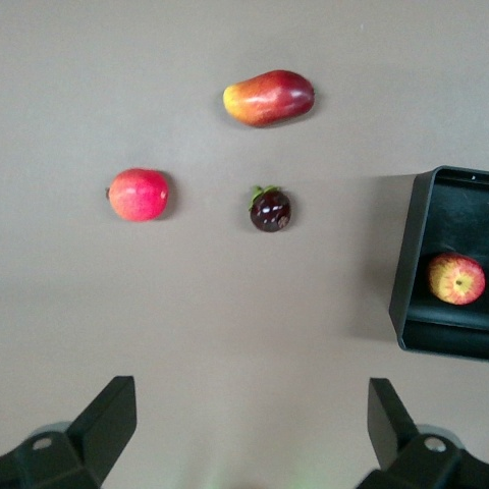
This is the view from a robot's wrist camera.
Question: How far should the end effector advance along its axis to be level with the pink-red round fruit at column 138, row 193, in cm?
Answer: Approximately 37.8 cm

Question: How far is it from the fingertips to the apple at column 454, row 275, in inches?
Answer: Approximately 17.4 in

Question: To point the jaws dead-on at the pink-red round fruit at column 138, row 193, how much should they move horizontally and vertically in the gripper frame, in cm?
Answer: Left by 17.7 cm, up by 10.5 cm

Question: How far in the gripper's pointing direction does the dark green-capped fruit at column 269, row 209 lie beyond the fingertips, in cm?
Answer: Approximately 38.6 cm

